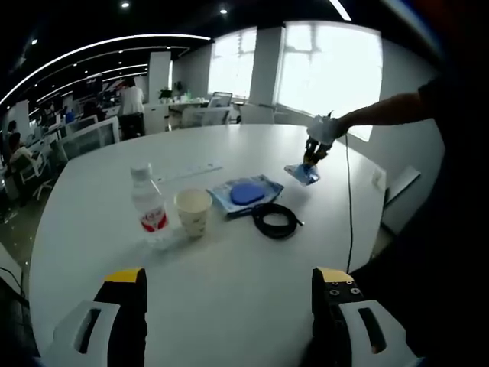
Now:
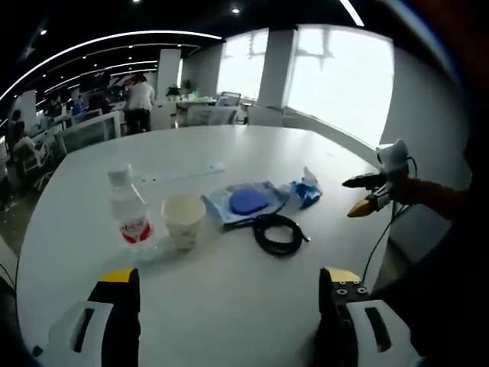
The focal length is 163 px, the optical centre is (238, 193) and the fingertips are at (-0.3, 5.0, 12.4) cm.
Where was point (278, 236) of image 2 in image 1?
[275, 221]
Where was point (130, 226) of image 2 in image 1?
[150, 216]
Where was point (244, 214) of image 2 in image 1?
[244, 204]
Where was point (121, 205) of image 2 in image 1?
[142, 198]
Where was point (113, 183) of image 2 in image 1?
[136, 178]
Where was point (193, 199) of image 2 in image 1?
[200, 191]
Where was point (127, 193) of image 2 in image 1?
[147, 188]
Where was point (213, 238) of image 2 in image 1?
[219, 225]
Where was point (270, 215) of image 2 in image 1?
[267, 204]
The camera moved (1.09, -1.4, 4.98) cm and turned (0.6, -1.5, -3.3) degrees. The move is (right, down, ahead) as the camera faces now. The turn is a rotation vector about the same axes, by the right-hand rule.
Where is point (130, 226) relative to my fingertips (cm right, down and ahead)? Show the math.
Match in image 1: (150, 216)
Lens distortion: too large to triangulate
Depth by eye ~ 19.2 cm
Right of the camera ~ -15.4 cm
Down from the camera ~ 4.8 cm
Offset = (right, down, depth) - fingertips = (-15.4, 4.8, 19.2) - (-0.3, 5.0, 12.4) = (-15.1, -0.2, 6.8) cm
Between the fingers? no
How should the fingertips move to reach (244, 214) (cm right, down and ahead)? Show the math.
Match in image 1: (244, 204)
Lens distortion: small
Without the rotation = (244, 204) rotated by (-0.6, 1.5, 3.3) degrees = (248, 206)
Parallax in y = 206 - 214 = -8 px, too small to triangulate
Depth by eye ~ 36.6 cm
Right of the camera ~ 1.6 cm
Down from the camera ~ 4.8 cm
Offset = (right, down, depth) - fingertips = (1.6, 4.8, 36.6) - (-0.3, 5.0, 12.4) = (1.9, -0.2, 24.2) cm
Between the fingers? no
